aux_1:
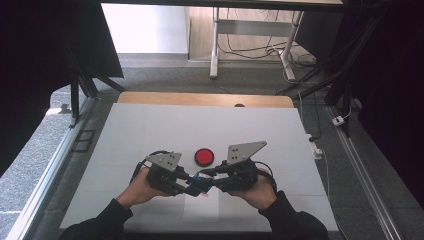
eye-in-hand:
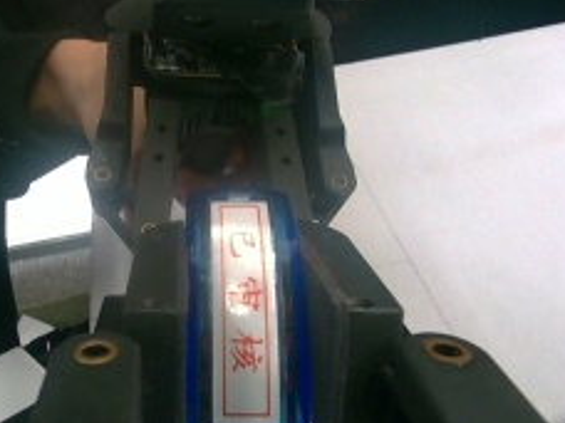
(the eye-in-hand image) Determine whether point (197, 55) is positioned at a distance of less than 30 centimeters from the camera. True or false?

True

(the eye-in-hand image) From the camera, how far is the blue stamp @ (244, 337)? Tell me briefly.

Estimated at 7.9 centimeters.

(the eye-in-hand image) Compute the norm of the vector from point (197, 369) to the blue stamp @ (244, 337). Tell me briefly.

0.8 centimeters or so.

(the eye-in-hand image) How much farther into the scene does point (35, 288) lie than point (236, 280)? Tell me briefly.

I'd say 115.2 centimeters.

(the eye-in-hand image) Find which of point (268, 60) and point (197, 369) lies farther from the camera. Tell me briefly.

Point (268, 60), by depth.

